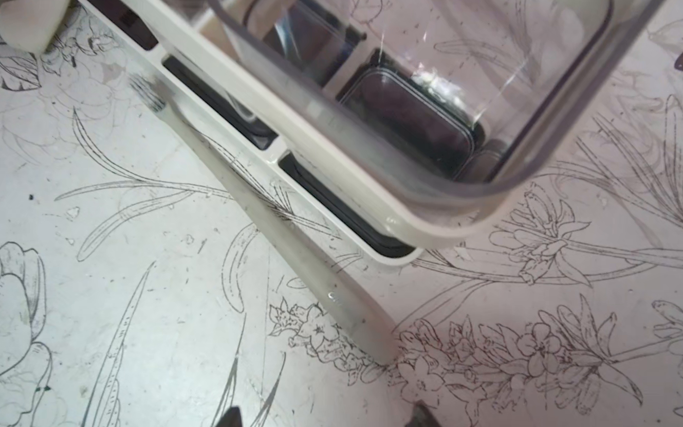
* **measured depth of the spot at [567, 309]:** 16.6 cm.
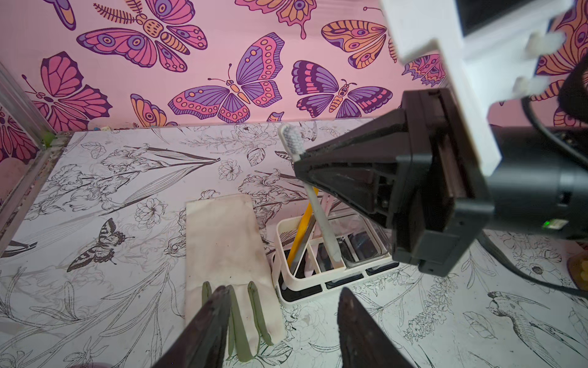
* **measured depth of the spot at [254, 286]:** 32.1 cm.
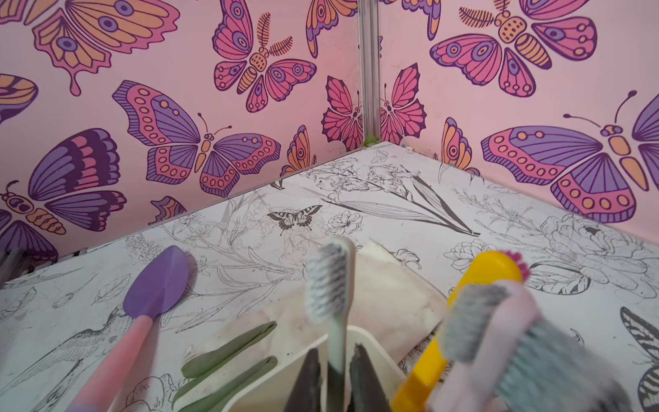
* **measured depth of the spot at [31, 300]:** 35.7 cm.
